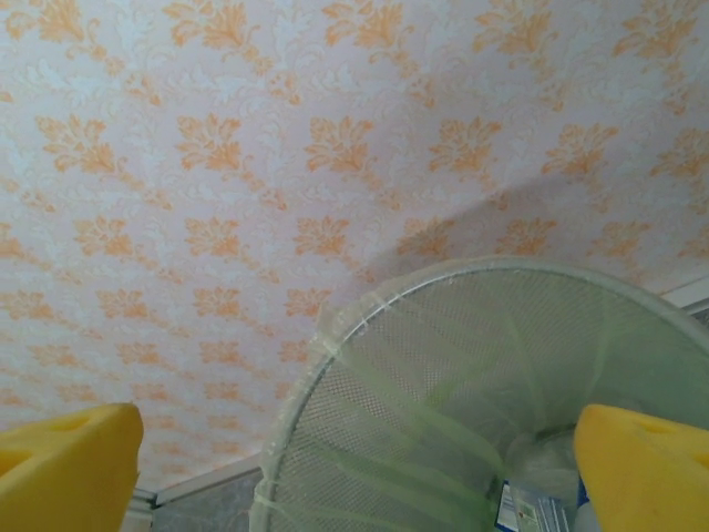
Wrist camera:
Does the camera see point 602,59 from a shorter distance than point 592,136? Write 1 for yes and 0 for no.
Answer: 1
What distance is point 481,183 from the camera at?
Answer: 14.0 inches
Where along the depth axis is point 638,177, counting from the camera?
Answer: 14.2 inches
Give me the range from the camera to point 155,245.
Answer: 15.1 inches
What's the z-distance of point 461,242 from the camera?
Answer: 15.9 inches
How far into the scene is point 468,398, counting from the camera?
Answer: 14.2 inches
